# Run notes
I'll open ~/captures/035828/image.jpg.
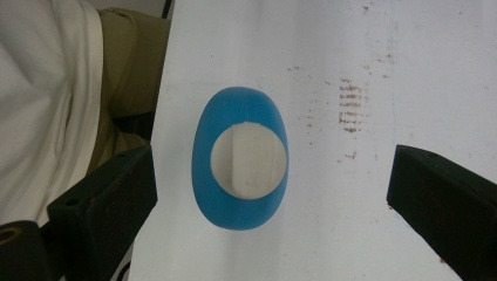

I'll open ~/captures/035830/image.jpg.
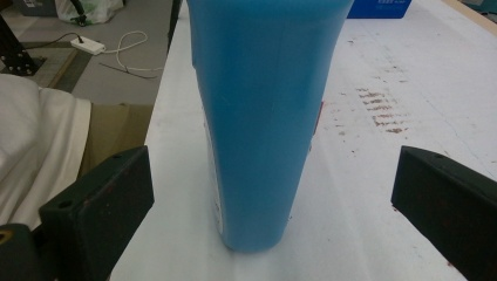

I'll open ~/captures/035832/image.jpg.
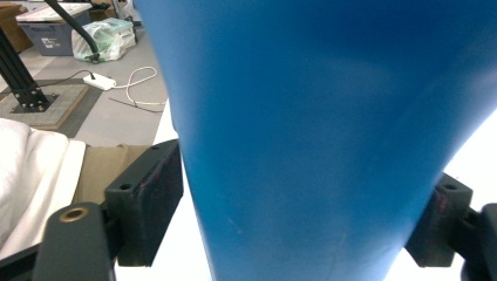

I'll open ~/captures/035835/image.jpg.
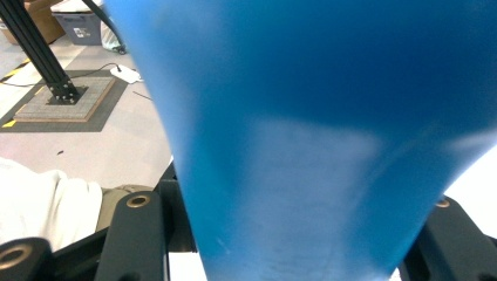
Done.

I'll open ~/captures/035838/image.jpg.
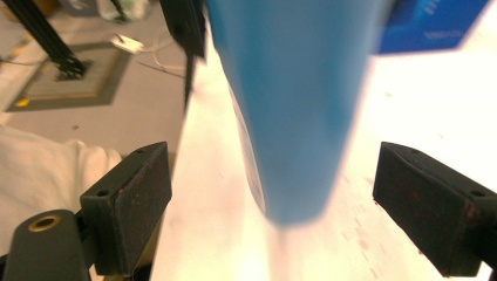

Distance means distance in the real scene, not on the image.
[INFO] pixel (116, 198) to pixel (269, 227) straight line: 19.0 cm
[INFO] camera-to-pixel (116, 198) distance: 6.4 cm
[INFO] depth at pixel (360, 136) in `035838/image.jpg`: 28.6 cm
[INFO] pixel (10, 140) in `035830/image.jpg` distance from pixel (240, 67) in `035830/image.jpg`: 28.6 cm
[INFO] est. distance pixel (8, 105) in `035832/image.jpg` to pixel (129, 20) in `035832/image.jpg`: 120.0 cm
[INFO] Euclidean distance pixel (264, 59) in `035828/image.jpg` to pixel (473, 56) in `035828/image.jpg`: 31.0 cm
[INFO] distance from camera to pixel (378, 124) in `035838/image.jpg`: 29.4 cm
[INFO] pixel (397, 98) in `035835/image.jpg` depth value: 3.7 cm
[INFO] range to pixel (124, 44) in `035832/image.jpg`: 189.6 cm
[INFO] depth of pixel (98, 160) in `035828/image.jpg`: 35.6 cm
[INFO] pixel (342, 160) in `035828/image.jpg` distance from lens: 31.4 cm
